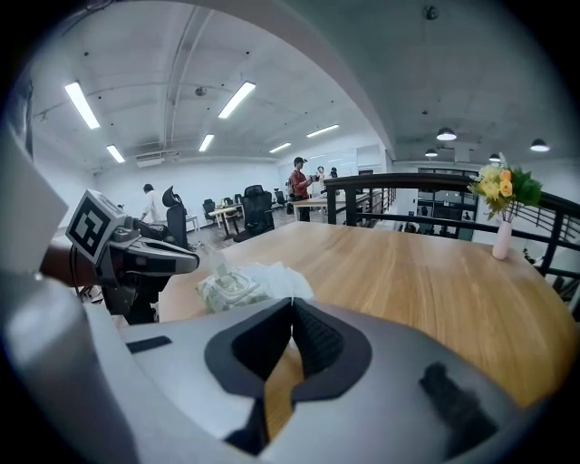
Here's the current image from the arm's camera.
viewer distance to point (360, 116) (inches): 134.3
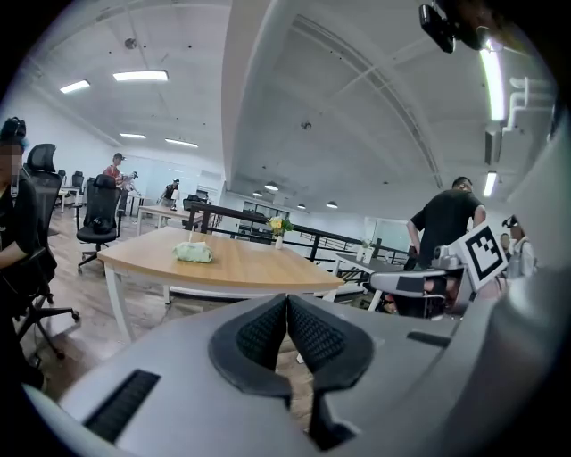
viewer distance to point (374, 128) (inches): 92.9
